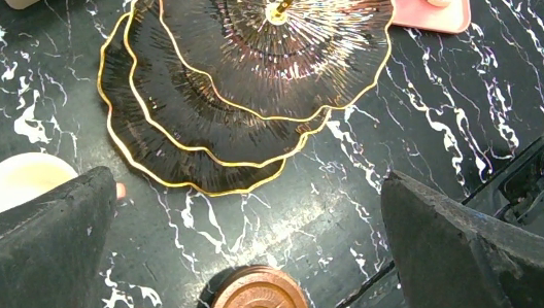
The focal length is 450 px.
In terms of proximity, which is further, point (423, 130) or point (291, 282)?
point (423, 130)

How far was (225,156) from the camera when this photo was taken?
1.241 ft

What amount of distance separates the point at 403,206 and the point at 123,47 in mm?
400

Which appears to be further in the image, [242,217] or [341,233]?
[341,233]

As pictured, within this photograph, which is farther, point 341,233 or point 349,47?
point 341,233

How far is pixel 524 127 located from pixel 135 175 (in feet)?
1.921

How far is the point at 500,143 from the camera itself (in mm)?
678

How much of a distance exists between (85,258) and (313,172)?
1.490ft

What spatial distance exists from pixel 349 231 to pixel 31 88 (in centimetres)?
40.7

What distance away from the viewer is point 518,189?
66.8 centimetres

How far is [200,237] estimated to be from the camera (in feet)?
1.658

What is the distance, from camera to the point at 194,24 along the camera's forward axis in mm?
271

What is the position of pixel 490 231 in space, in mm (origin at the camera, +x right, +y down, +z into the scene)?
(45, 16, 94)

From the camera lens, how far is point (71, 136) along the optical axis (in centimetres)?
47.1

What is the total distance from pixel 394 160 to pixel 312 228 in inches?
5.95

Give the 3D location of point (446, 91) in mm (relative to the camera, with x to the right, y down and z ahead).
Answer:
(255, -93, 657)

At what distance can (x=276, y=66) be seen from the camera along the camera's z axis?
0.948ft

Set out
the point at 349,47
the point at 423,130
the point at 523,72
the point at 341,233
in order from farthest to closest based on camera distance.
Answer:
the point at 523,72
the point at 423,130
the point at 341,233
the point at 349,47

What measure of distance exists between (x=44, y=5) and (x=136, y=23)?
0.189 metres

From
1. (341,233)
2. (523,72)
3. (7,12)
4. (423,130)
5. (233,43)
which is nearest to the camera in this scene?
(233,43)

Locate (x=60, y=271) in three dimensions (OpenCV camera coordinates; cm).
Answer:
(-5.1, 2.8, 10.8)

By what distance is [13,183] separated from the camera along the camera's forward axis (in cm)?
36.2

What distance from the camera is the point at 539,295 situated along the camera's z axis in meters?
0.071
